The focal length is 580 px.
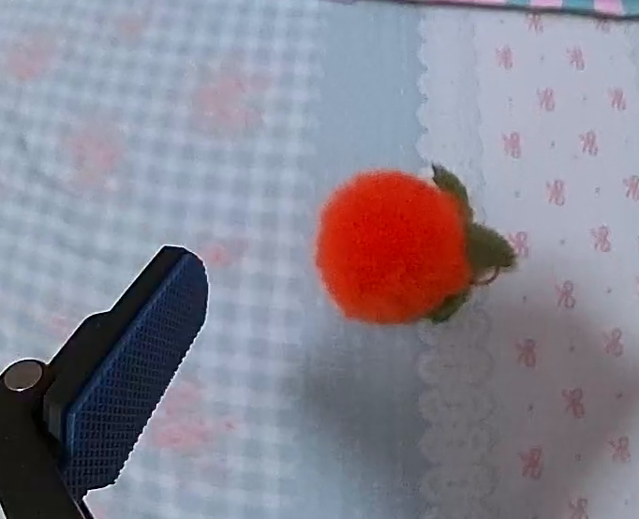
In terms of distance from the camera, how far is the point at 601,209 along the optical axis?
1.001 feet

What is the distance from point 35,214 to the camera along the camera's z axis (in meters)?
0.337

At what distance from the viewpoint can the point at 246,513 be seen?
0.281 m

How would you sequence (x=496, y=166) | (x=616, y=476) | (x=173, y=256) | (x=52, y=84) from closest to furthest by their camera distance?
1. (x=173, y=256)
2. (x=616, y=476)
3. (x=496, y=166)
4. (x=52, y=84)

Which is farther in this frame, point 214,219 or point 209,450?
point 214,219

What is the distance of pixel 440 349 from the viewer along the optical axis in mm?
297

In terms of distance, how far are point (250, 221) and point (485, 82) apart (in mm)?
166

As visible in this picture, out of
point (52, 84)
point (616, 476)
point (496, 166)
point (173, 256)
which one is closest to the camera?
point (173, 256)

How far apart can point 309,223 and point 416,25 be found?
14.9 centimetres

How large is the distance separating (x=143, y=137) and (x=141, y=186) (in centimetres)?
3.3

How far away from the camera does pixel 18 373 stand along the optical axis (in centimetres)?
8.6

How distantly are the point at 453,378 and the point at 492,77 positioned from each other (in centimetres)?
18.5

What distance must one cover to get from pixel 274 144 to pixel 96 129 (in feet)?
0.392

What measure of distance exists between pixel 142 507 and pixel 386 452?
5.29 inches

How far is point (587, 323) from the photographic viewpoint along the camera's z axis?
0.950 feet

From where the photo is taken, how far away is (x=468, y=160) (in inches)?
12.72

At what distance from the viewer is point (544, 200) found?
312 millimetres

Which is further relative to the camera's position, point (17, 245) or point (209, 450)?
point (17, 245)

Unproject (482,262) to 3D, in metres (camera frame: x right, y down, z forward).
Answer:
(0.080, 0.003, 0.282)

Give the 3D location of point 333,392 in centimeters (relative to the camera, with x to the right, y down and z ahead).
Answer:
(0.5, 6.9, 29.7)

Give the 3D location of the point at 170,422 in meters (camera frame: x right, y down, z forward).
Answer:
(-0.082, 0.090, 0.298)

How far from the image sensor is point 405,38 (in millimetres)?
349

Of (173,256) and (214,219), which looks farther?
(214,219)
